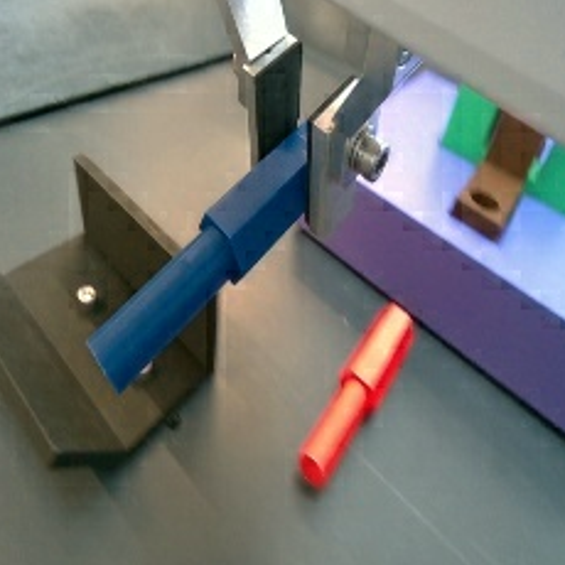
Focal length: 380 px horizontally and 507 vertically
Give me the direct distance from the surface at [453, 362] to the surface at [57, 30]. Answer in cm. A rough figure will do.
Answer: about 40 centimeters
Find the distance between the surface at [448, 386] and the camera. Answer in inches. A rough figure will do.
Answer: about 9 inches
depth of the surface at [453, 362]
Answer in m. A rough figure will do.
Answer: about 0.25 meters
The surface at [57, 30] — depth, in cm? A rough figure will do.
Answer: about 35 centimeters
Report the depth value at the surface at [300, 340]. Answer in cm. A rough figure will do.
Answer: about 24 centimeters
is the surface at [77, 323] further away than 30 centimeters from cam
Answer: no
